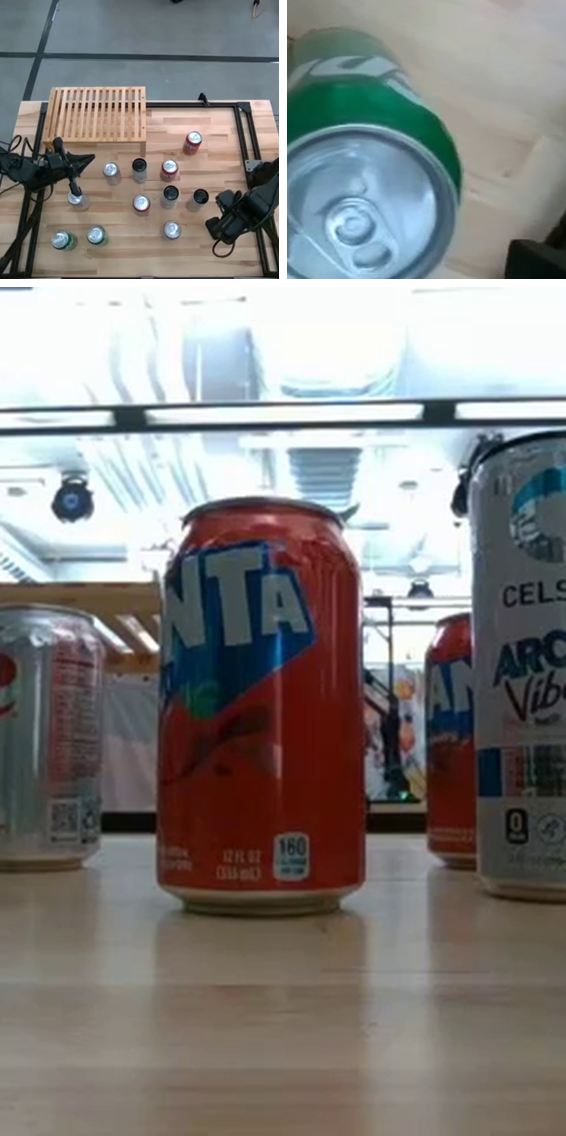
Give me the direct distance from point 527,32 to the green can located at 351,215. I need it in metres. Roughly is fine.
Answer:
about 0.15 m
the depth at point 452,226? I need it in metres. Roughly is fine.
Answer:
about 0.13 m
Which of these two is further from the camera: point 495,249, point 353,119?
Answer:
point 495,249
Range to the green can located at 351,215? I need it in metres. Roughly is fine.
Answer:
about 0.13 m
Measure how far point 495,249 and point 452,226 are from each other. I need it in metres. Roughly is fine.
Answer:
about 0.16 m
